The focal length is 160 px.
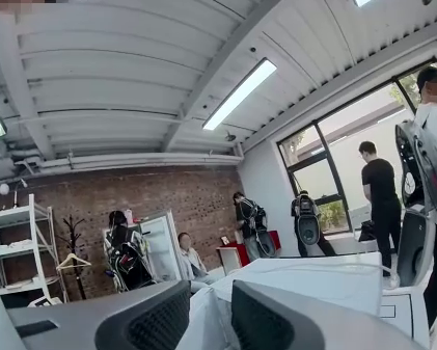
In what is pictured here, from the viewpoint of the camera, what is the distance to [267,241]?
2345mm

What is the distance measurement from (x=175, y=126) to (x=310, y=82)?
7.517 feet

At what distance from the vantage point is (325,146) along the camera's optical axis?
2.745 meters

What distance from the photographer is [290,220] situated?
3.063 metres

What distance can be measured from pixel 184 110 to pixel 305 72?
1.892 metres

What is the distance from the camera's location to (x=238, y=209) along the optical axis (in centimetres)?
264.4

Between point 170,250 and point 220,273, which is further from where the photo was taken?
point 220,273

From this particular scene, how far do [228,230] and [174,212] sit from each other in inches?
50.09

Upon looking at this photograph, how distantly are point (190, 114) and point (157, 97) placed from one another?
50.1 cm

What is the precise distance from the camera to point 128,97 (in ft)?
5.732

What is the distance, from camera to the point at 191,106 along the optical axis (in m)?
2.058

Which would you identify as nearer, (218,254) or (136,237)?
(136,237)

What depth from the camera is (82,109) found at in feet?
5.187

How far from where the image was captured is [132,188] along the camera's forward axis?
2508mm

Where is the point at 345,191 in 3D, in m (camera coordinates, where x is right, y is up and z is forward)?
(2.330, -0.215, 2.451)

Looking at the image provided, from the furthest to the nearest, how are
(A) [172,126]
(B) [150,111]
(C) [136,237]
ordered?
(A) [172,126], (B) [150,111], (C) [136,237]

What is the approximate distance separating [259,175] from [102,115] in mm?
3241

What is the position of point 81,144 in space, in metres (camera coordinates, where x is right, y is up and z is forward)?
(-2.255, 0.599, 2.121)

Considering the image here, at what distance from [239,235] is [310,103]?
108.71 inches

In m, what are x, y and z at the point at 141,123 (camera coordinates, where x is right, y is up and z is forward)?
(-1.175, 0.840, 2.289)

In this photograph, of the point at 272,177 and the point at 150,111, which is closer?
the point at 150,111

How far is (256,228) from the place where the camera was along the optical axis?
2388 millimetres

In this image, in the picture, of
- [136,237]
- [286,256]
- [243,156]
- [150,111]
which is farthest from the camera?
[243,156]
